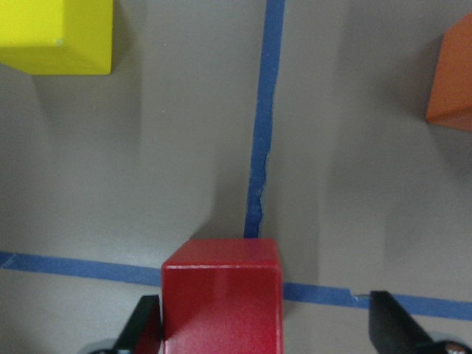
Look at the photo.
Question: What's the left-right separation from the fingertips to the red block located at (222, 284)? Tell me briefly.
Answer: Roughly 1.8 centimeters left for the red block located at (222, 284).

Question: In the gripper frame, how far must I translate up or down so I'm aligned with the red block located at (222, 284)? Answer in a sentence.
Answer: I'd say 1.7 centimeters up.

